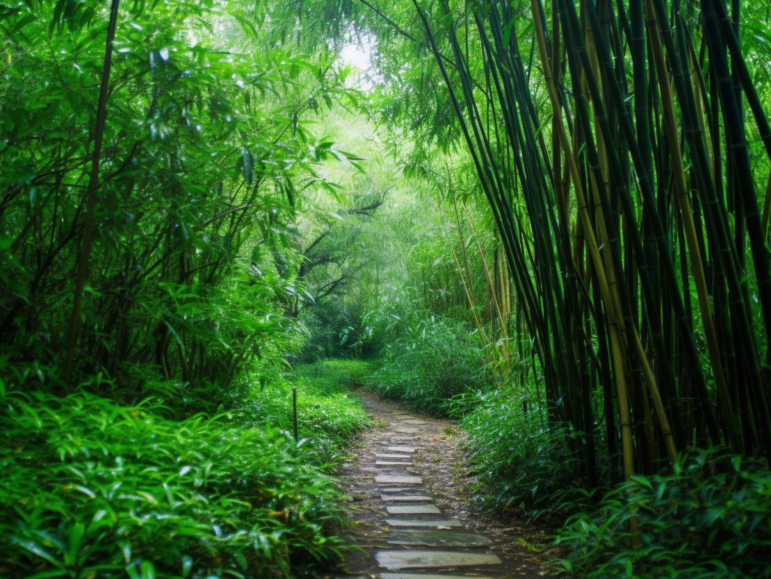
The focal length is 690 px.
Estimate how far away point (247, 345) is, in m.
4.199
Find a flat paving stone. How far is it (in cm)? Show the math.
Pixel: (433, 559)
Opposite edges: (375, 559), (500, 560)
Size in the image = √((500 − 375)² + (560 − 559)²) = 125 px
True size ≈ 54.0 cm
Depth = focal length × true size ÷ size in the image = 690 × 54.0 ÷ 125 = 298.1 cm
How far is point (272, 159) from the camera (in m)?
4.001
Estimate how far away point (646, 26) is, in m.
2.441
